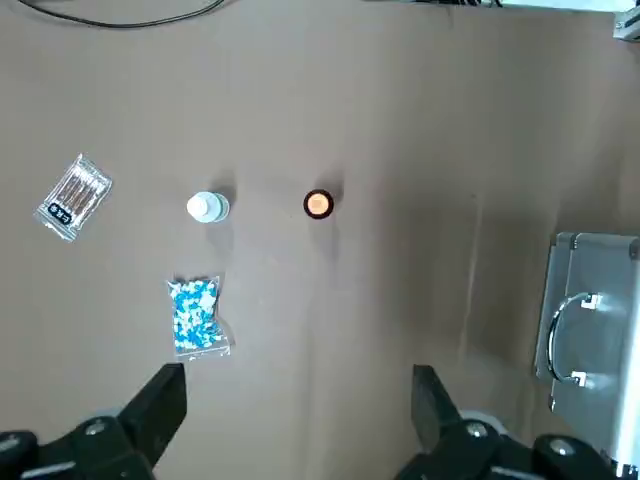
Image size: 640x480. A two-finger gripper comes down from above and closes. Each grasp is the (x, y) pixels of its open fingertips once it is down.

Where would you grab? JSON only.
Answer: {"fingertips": [[303, 211], [338, 198]]}

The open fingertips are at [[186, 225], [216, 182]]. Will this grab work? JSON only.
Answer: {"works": true}

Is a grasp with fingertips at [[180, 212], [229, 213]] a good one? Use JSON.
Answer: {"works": true}

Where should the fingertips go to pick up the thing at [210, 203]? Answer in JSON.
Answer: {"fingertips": [[202, 189], [204, 225]]}

